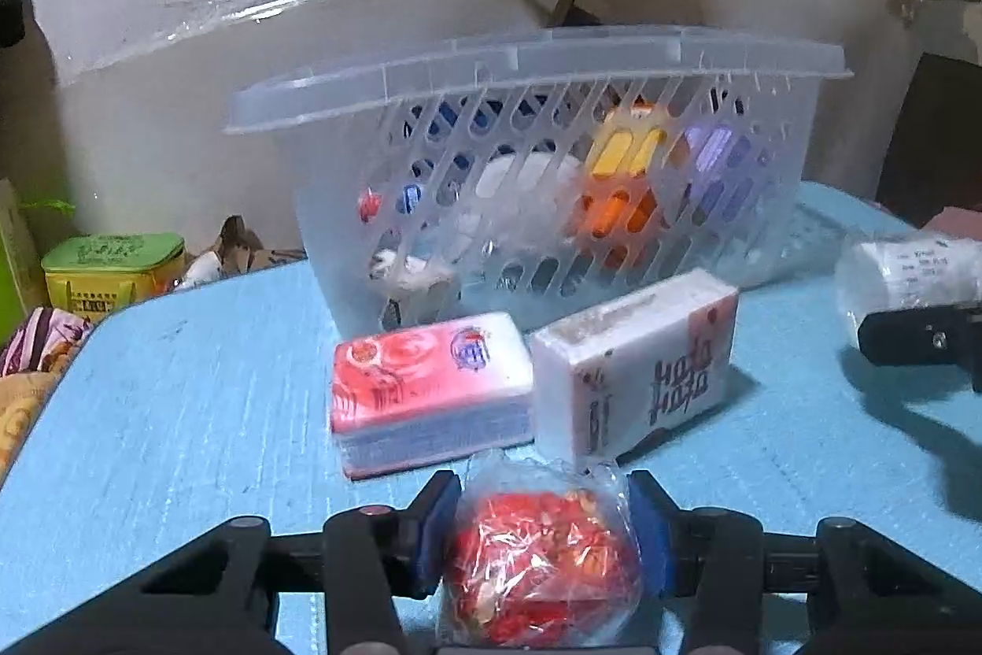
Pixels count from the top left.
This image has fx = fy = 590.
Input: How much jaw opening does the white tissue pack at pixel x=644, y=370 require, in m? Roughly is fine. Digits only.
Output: 0.05
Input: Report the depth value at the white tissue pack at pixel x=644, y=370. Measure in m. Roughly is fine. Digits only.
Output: 0.17
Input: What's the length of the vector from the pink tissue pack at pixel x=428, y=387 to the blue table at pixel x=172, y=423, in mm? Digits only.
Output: 136
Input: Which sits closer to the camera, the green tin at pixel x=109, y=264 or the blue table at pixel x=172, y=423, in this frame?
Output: blue table
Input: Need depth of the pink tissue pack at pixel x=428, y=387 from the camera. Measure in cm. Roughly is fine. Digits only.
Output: 19
